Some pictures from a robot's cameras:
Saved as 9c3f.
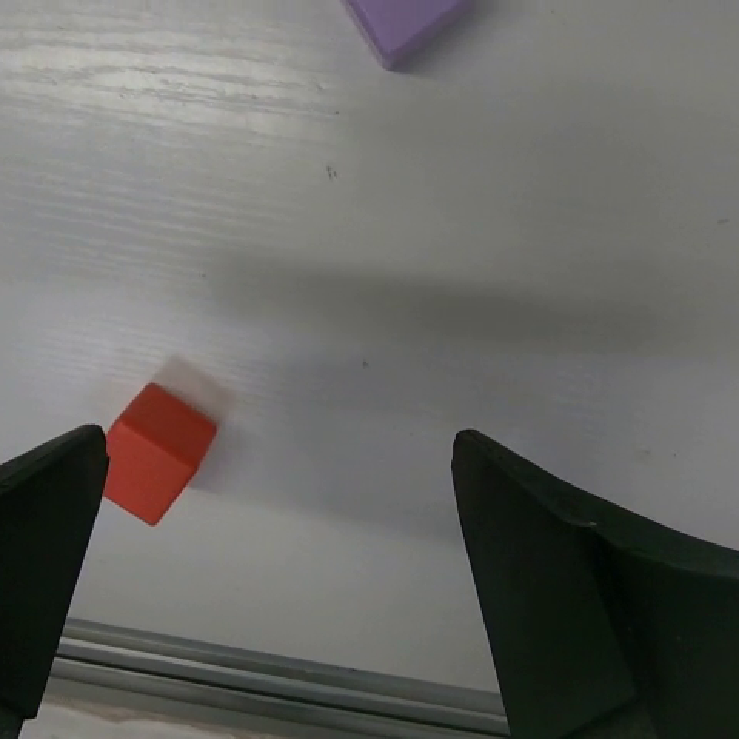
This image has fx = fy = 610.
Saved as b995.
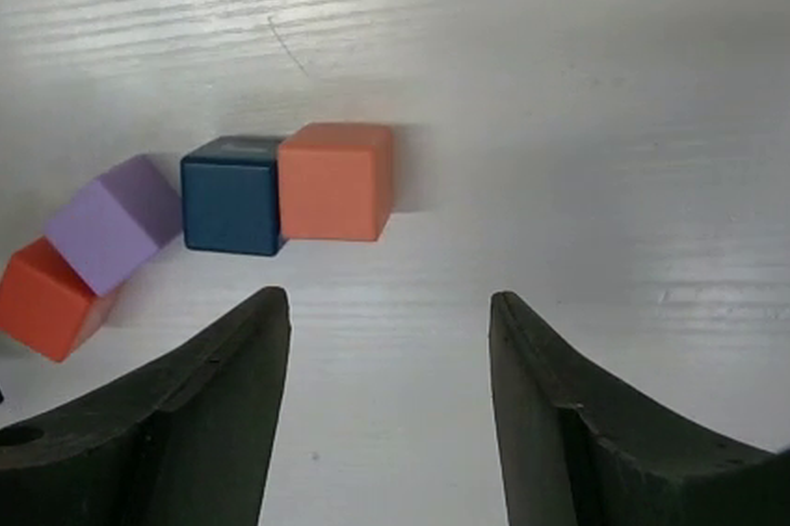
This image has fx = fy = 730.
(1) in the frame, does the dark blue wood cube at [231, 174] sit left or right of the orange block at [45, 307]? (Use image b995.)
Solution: right
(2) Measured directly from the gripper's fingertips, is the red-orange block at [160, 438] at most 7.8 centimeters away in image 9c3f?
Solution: yes
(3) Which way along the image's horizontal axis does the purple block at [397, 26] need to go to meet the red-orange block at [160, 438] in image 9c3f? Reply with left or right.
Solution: left
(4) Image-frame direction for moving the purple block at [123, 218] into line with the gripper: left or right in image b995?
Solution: right
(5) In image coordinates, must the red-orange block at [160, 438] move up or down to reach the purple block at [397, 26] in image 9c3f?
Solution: up
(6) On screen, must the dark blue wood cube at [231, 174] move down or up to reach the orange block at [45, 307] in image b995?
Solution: down
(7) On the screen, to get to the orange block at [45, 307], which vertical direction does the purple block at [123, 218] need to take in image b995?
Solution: down
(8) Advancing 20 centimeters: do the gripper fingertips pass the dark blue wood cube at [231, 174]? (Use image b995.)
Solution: yes
